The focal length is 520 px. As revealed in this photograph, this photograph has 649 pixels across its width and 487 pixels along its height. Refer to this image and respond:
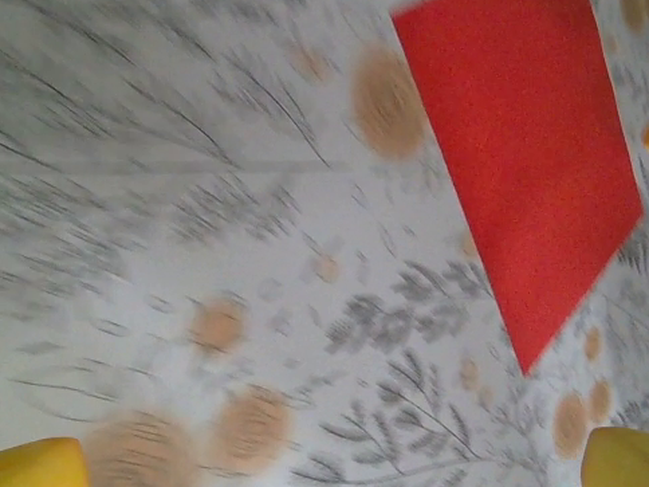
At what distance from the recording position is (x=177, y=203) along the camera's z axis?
16.3 cm

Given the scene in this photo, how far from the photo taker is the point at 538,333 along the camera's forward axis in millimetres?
289

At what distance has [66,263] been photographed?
142mm

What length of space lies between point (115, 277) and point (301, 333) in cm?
6.9

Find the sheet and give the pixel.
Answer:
(526, 146)

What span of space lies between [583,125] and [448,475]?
0.234 meters

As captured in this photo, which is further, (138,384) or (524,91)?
(524,91)

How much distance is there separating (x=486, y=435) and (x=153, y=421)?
0.561 feet

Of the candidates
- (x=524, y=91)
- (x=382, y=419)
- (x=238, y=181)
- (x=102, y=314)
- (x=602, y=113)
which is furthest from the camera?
(x=602, y=113)

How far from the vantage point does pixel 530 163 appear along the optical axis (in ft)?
0.958

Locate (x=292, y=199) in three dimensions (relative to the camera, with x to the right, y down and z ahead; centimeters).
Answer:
(-1.1, -1.6, 19.1)

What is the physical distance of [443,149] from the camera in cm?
24.5

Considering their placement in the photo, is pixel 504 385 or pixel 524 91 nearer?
pixel 504 385

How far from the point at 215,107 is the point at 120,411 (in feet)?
0.324

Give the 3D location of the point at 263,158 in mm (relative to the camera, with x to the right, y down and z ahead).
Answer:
(-21, -29, 184)

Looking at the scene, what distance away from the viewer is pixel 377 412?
0.210 meters

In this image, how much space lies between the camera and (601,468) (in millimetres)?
86

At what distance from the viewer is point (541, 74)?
304 millimetres
